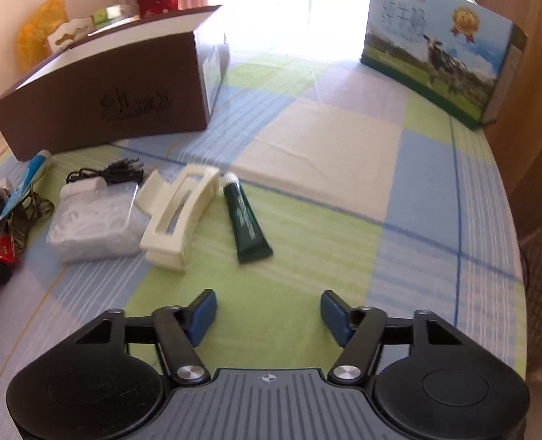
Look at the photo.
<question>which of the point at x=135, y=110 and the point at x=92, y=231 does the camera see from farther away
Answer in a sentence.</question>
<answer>The point at x=135, y=110 is further.</answer>
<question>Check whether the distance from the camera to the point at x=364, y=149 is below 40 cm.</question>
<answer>yep</answer>
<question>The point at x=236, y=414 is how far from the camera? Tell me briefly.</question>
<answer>Looks like 4.3 cm.</answer>
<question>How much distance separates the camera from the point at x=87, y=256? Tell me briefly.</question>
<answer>Somewhere near 18.4 cm.</answer>
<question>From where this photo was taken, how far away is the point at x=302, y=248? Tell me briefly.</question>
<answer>Approximately 19.9 cm.</answer>
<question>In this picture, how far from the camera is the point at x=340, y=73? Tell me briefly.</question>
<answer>Looks like 38.9 cm.</answer>
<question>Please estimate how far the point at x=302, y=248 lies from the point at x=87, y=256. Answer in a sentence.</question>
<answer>The distance is about 17.8 cm.</answer>
